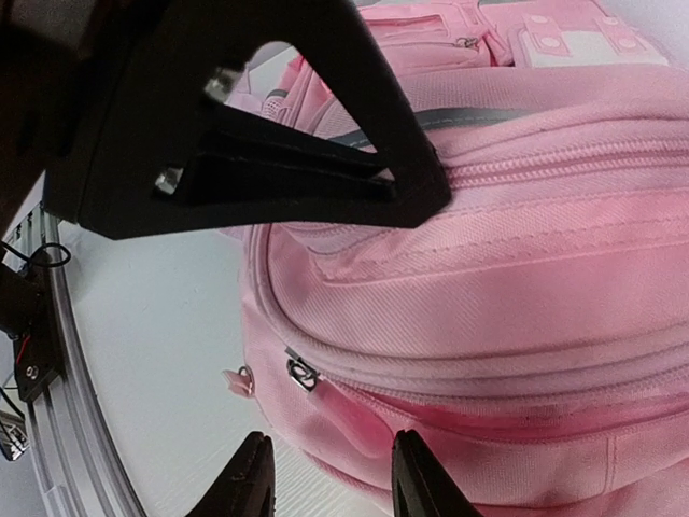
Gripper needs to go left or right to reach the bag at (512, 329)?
right

